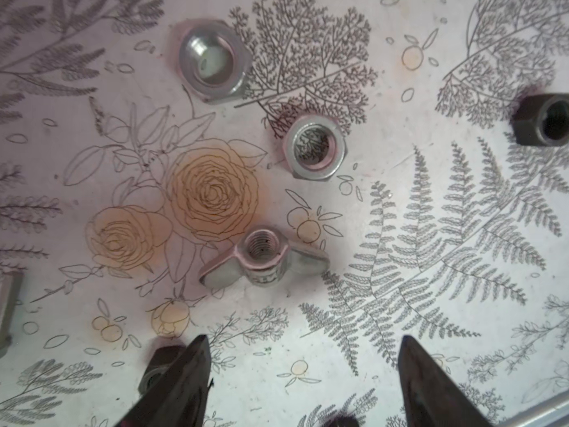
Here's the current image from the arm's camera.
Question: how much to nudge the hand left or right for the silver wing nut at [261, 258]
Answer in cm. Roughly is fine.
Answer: left by 2 cm

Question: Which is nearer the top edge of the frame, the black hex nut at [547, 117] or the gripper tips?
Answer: the black hex nut at [547, 117]

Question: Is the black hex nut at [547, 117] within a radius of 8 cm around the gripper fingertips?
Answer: no

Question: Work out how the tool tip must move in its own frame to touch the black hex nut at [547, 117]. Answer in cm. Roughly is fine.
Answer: right by 10 cm / up by 6 cm / forward by 6 cm

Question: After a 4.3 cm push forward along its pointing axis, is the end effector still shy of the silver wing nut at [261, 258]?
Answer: no

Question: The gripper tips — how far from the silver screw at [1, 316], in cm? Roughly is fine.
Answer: 13 cm

